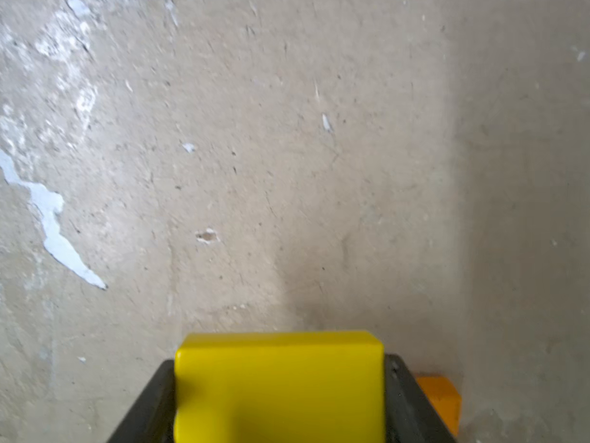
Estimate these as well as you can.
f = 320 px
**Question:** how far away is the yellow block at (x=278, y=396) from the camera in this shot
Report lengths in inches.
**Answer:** approx. 3.6 inches

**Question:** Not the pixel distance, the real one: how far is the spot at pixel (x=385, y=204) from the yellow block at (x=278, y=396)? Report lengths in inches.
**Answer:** approx. 3.6 inches

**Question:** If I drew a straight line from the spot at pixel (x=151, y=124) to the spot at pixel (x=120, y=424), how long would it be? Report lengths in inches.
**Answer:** approx. 4.0 inches

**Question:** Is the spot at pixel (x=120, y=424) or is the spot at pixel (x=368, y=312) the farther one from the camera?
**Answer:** the spot at pixel (x=368, y=312)

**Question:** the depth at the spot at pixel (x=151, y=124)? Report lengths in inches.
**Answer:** approx. 5.1 inches

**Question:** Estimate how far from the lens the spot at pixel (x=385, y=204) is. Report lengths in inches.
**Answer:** approx. 5.9 inches

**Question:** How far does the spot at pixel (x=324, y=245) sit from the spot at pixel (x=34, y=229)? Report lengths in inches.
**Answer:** approx. 5.1 inches

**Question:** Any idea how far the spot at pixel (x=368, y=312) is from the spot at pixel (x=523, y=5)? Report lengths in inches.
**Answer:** approx. 5.6 inches

